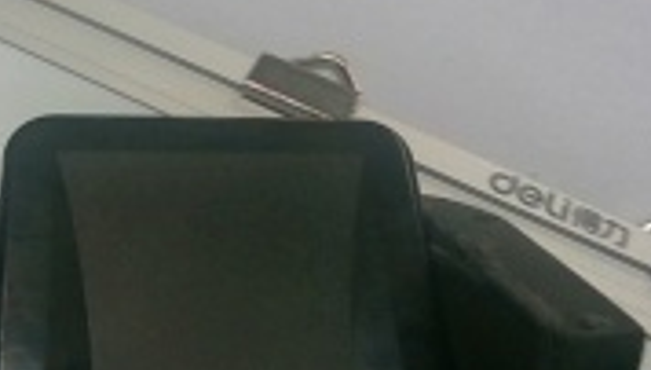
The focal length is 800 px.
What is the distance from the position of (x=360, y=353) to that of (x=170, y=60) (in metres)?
0.071

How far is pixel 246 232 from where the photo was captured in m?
0.089

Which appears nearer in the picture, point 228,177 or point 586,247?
point 228,177

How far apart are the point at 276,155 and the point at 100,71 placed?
52 mm

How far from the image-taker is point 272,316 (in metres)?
0.084

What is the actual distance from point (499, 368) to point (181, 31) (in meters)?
0.084

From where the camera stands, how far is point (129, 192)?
0.089m

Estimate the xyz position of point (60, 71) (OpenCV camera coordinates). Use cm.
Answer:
(-4.5, -2.0, 13.3)

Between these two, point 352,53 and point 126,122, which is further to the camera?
point 352,53

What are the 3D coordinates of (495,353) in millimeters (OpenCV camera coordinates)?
(16, 16, 81)

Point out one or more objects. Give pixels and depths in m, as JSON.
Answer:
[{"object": "black whiteboard eraser", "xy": [213, 228], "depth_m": 0.088}]

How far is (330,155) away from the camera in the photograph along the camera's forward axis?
98 mm

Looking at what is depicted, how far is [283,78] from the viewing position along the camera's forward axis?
136 millimetres

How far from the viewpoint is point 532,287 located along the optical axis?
81 millimetres

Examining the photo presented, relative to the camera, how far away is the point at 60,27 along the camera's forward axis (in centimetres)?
13.6

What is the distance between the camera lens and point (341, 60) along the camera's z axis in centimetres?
15.9

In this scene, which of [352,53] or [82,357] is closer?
[82,357]
